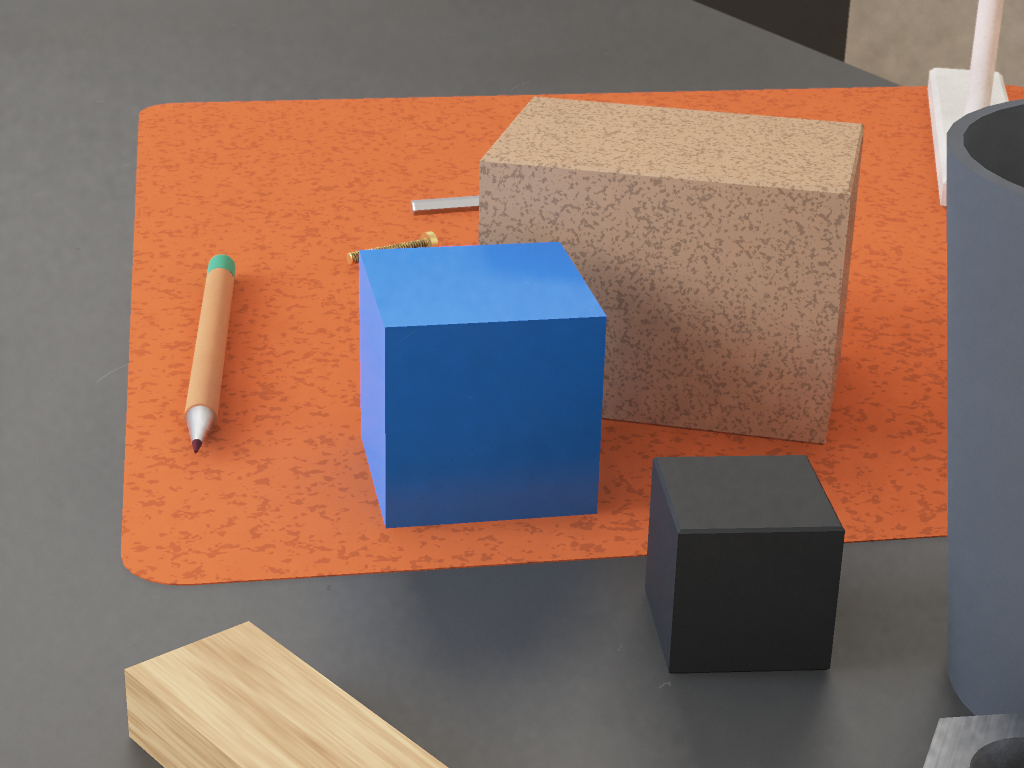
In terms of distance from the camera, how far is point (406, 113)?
747mm

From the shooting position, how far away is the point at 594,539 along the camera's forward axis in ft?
1.395

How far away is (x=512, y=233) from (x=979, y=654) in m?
0.170

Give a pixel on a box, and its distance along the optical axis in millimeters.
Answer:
(693, 253), 460 millimeters

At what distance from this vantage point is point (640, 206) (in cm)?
45.9

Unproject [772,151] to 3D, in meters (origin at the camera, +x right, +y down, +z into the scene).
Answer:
(0.066, -0.059, 0.474)

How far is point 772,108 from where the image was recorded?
0.766 metres

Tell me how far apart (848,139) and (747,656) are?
6.60 inches

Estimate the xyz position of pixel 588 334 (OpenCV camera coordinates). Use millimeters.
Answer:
(17, -11, 417)

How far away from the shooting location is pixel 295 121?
2.403 feet

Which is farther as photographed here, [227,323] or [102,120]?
[102,120]

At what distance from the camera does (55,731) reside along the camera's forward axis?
35.2 cm

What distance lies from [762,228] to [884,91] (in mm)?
366

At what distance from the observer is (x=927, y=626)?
39.4 centimetres

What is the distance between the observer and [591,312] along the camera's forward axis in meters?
0.418

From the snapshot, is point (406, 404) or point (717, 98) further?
point (717, 98)

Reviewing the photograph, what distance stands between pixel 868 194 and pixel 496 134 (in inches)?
5.85

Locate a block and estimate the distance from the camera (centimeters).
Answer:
(480, 383), 41.7 centimeters

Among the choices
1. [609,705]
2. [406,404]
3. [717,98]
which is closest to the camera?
[609,705]
